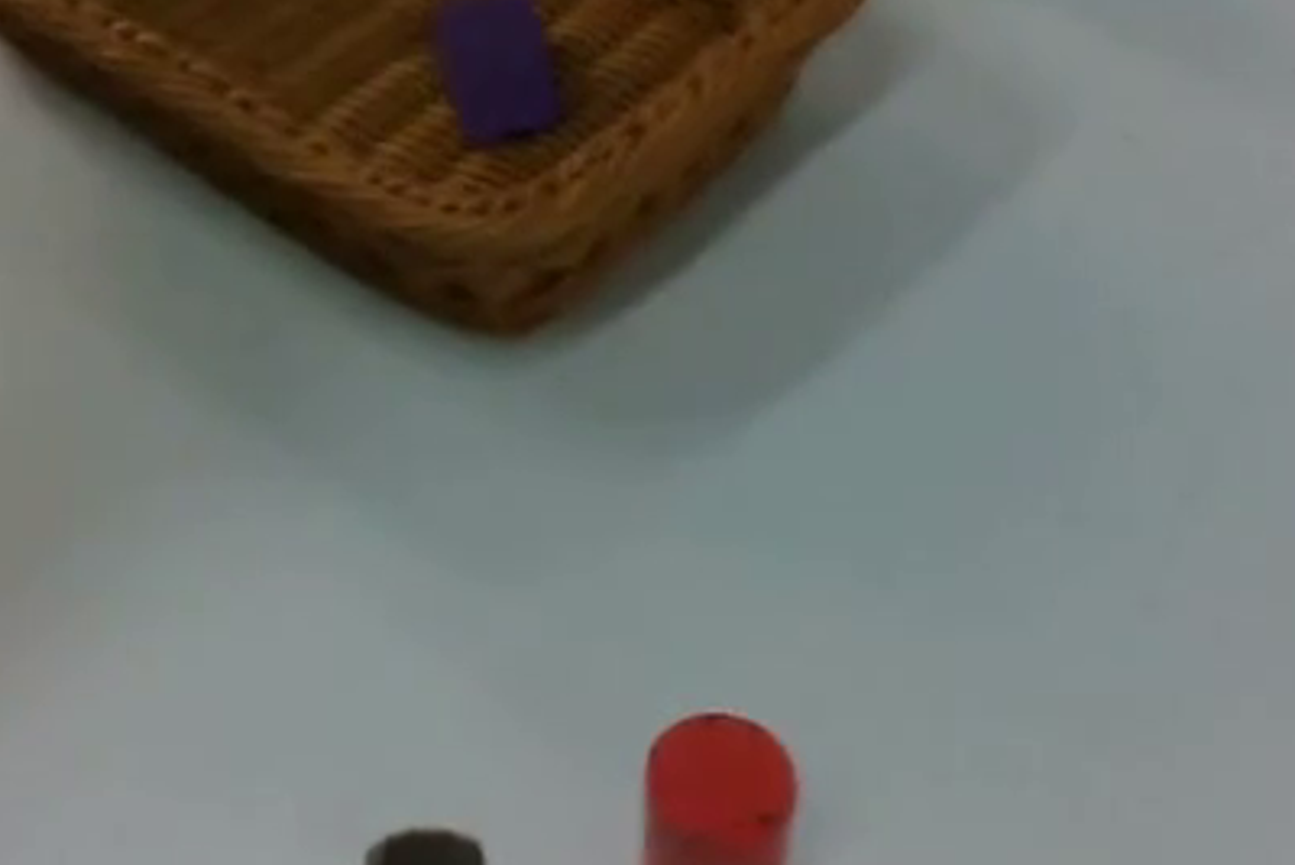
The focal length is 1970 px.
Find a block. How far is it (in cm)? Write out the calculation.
Pixel: (500, 59)
Endpoints: (446, 79), (552, 49)
Size in pixels = √((552 − 446)² + (79 − 49)²) = 110 px
Actual size ≈ 3.2 cm
Depth = focal length × actual size ÷ size in pixels = 1970 × 3.2 ÷ 110 = 57.3 cm
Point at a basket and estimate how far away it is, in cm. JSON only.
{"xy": [215, 127], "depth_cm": 51.3}
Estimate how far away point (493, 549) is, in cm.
48.8
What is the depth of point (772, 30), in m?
0.51
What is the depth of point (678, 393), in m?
0.52
